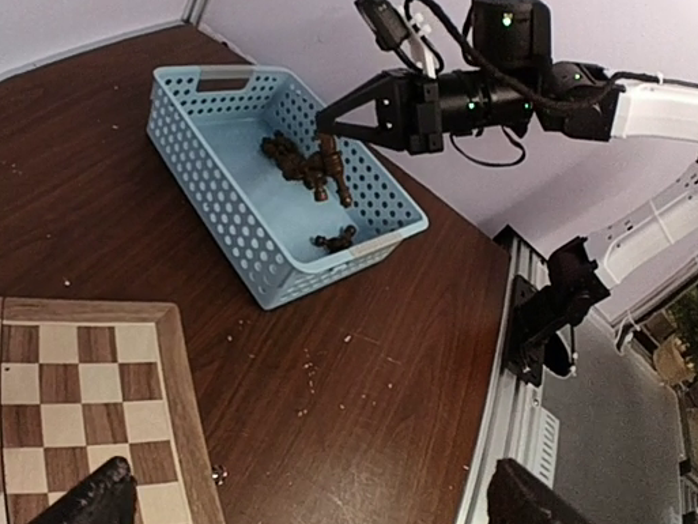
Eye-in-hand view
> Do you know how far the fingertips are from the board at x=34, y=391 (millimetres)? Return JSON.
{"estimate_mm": 260}
